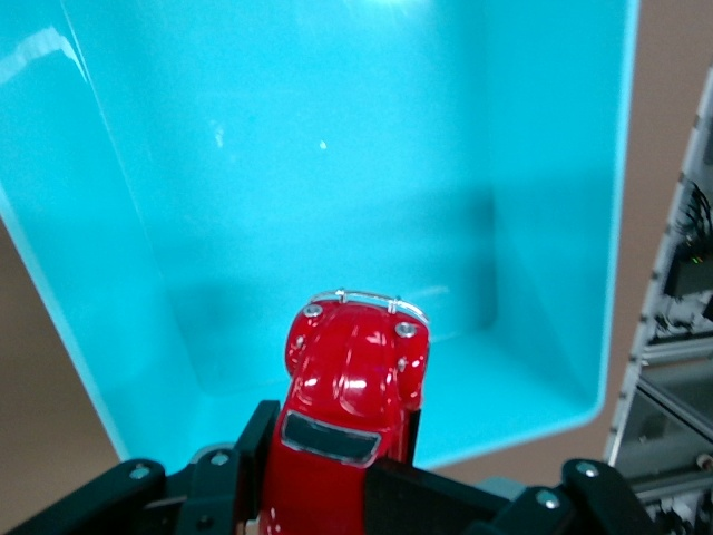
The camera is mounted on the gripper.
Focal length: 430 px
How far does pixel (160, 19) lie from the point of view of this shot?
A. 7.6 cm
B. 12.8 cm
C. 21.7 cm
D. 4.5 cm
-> C. 21.7 cm
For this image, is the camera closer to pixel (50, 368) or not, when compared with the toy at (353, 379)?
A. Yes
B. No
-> B. No
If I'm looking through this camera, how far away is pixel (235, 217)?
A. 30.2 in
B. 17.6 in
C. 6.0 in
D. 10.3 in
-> D. 10.3 in
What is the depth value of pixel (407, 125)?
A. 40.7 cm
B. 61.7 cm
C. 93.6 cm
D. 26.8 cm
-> D. 26.8 cm
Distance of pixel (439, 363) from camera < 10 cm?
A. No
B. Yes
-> A. No
